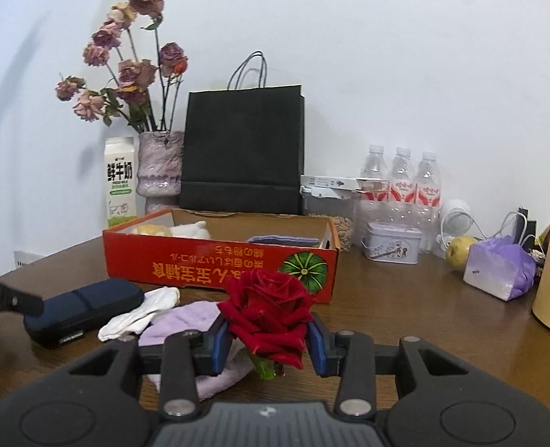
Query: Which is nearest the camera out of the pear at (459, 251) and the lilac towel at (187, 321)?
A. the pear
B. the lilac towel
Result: B. the lilac towel
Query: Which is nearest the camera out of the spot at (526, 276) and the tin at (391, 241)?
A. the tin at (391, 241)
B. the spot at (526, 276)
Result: B. the spot at (526, 276)
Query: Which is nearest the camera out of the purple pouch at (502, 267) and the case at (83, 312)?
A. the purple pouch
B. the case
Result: B. the case
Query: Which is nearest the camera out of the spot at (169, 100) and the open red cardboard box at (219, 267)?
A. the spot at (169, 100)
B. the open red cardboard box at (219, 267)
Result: B. the open red cardboard box at (219, 267)
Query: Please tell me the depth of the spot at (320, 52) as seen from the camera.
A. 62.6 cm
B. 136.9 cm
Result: A. 62.6 cm
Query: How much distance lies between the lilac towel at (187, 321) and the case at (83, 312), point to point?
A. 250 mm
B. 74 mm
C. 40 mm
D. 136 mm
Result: D. 136 mm
